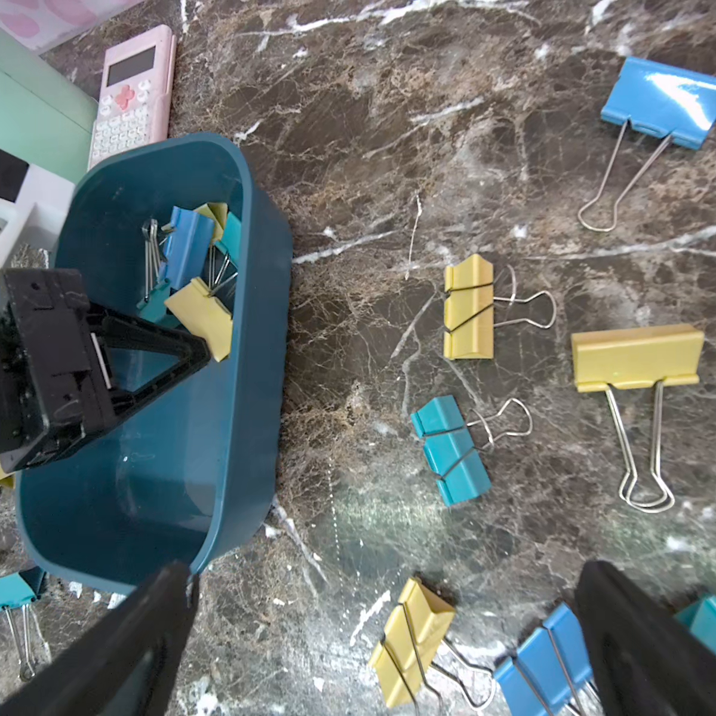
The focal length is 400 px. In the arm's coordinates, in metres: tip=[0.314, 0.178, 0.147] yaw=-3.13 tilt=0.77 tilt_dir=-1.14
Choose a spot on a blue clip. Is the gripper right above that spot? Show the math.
Blue clip: at (548, 669)
Where the gripper would land: (471, 514)
Offset right in the image ≈ 0.033 m
Offset up in the image ≈ -0.060 m
Image right, in the arm's axes = (cos(yaw), sin(yaw)) = (cos(-3.13), sin(-3.13)) = (-1.000, -0.012)
Image up, in the arm's axes = (-sin(yaw), cos(yaw)) = (0.012, -1.000)
Move = offset right × image right + offset up × image up = 0.033 × (-1.000, -0.012) + (-0.060) × (0.012, -1.000) = (-0.034, 0.060) m
Goal = tip + move = (0.314, 0.178) + (-0.034, 0.060) = (0.280, 0.238) m
Length of the move = √((-0.034)² + 0.060²) = 0.069 m
Lined up (within 0.02 m)? 0.069 ≥ 0.02, so no
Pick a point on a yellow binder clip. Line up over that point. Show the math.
Yellow binder clip: at (628, 359)
Where the gripper would land: (471, 514)
Offset right in the image ≈ 0.079 m
Offset up in the image ≈ 0.070 m
Image right, in the arm's axes = (cos(yaw), sin(yaw)) = (cos(-3.13), sin(-3.13)) = (-1.000, -0.012)
Image up, in the arm's axes = (-sin(yaw), cos(yaw)) = (0.012, -1.000)
Move = offset right × image right + offset up × image up = 0.079 × (-1.000, -0.012) + 0.070 × (0.012, -1.000) = (-0.078, -0.071) m
Goal = tip + move = (0.314, 0.178) + (-0.078, -0.071) = (0.236, 0.107) m
Length of the move = √((-0.078)² + (-0.071)²) = 0.105 m
Already lined up (within 0.02 m)? 0.105 ≥ 0.02, so no
